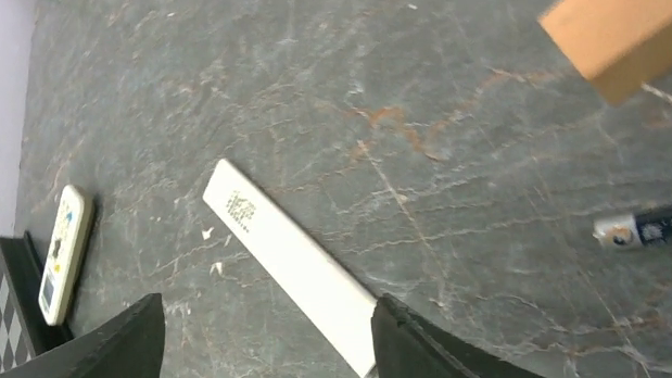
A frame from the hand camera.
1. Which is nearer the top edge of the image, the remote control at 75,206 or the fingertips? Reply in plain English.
The remote control at 75,206 is closer to the top edge than the fingertips.
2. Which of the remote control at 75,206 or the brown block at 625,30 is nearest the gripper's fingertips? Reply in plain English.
Looks like the brown block.
